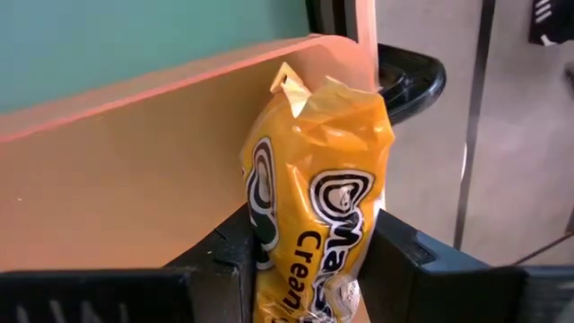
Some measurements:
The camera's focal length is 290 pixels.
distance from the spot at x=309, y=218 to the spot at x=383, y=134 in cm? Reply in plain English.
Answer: The distance is about 2.5 centimetres.
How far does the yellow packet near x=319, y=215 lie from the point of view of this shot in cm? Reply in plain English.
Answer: Depth: 6.7 centimetres.
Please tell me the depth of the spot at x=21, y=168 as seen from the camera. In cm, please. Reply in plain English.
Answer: The spot at x=21, y=168 sits about 13.8 centimetres away.
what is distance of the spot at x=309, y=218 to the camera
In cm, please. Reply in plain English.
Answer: It's 6.6 centimetres away.
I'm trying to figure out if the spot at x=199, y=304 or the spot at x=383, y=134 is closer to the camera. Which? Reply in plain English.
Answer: The spot at x=199, y=304, I think.
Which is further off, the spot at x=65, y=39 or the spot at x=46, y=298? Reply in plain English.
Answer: The spot at x=65, y=39, by depth.
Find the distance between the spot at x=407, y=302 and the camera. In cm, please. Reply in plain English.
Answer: 6.5 centimetres, roughly.
